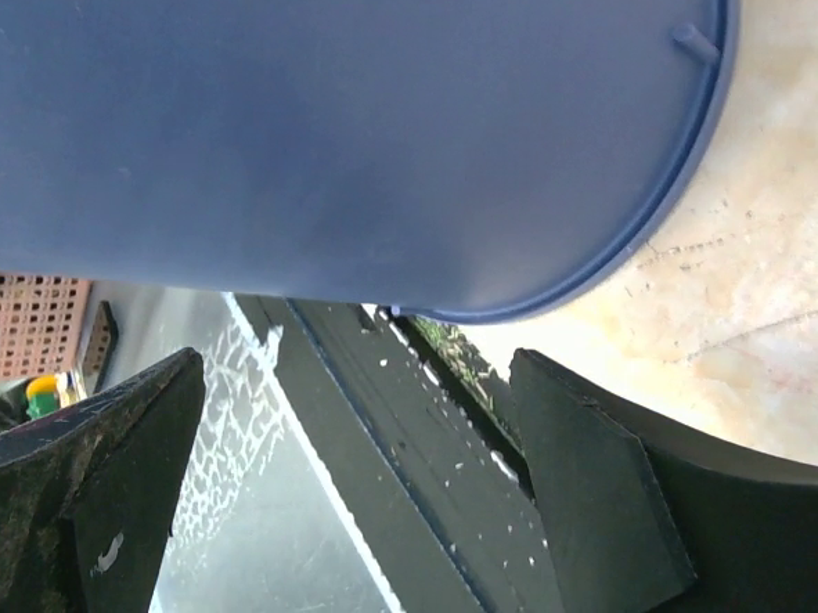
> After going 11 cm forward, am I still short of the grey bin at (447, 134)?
no
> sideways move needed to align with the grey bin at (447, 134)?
About 2.4 cm right.
